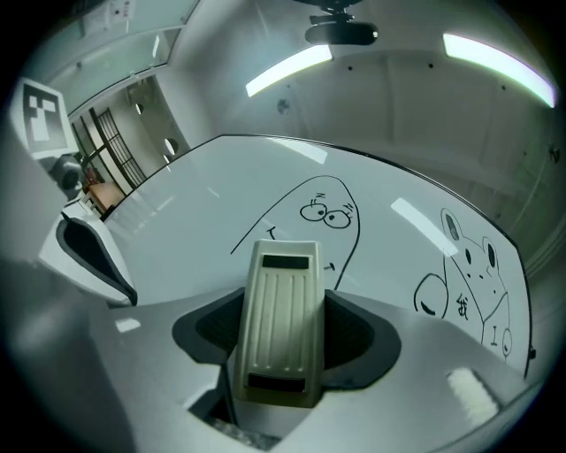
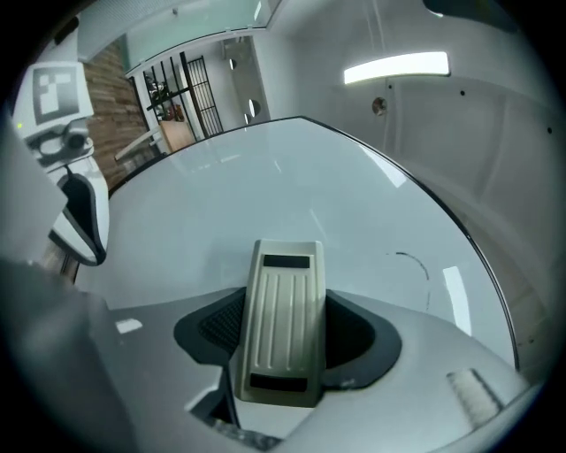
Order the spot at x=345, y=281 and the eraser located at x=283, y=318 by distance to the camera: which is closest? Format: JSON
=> {"value": "eraser located at x=283, y=318"}
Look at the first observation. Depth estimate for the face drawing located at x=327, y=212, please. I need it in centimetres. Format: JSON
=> {"value_cm": 16.8}
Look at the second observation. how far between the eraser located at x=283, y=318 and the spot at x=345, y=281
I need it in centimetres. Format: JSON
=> {"value_cm": 6.6}
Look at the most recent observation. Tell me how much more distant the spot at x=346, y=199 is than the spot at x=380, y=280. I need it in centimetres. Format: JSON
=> {"value_cm": 6.2}
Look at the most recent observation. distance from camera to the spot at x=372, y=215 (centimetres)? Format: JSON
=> {"value_cm": 14.6}
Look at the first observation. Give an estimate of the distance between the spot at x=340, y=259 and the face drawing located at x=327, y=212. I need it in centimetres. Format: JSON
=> {"value_cm": 6.5}
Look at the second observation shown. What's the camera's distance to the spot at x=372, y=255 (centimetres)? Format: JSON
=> {"value_cm": 11.8}
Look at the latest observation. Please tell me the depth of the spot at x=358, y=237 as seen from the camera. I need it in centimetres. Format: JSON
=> {"value_cm": 13.1}
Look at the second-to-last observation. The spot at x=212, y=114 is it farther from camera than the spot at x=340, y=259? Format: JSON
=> {"value": true}
